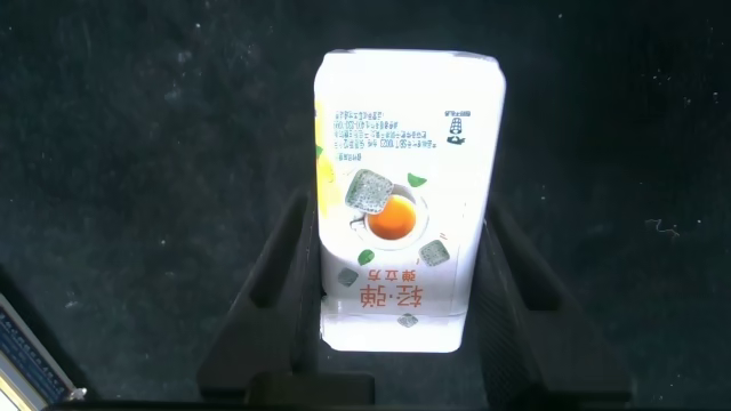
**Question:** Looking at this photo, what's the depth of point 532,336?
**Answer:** About 3 inches.

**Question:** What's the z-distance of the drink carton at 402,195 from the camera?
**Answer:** About 4 inches.

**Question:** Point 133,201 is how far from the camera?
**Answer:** About 5 inches.

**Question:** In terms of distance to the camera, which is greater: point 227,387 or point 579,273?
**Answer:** Point 579,273.

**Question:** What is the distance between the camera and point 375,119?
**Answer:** About 4 inches.

